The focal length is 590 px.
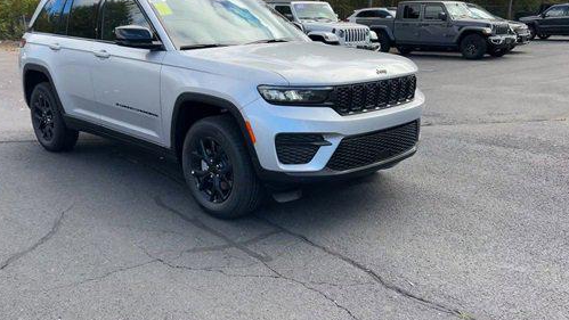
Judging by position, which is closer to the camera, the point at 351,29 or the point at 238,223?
the point at 238,223

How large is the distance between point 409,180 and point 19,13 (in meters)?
25.7

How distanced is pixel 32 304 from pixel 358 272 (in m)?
2.04

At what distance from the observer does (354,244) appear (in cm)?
439

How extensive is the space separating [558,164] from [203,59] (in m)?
4.06

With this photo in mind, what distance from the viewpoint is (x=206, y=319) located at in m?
3.38

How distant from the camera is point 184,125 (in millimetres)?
5097

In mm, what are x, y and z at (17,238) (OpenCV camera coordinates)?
(-2031, 599, 4497)

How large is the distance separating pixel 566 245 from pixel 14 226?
4.23 metres

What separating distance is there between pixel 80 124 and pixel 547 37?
88.2ft

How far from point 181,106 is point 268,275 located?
1738 millimetres

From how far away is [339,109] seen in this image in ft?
14.4

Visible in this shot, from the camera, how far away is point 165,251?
4.27 metres

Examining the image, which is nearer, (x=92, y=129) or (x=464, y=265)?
(x=464, y=265)

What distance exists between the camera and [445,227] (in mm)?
4692

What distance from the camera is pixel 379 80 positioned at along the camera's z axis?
465 centimetres

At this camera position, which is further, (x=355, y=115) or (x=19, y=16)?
(x=19, y=16)

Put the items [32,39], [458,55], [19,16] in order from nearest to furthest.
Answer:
[32,39], [458,55], [19,16]

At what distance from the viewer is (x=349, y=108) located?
4463 mm

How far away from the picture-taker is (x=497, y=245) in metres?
4.35

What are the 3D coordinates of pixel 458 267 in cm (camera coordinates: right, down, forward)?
(117, 72, 401)

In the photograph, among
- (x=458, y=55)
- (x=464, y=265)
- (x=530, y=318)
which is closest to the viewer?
(x=530, y=318)

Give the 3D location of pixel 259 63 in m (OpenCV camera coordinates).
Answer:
(-0.19, -0.74, 4.53)
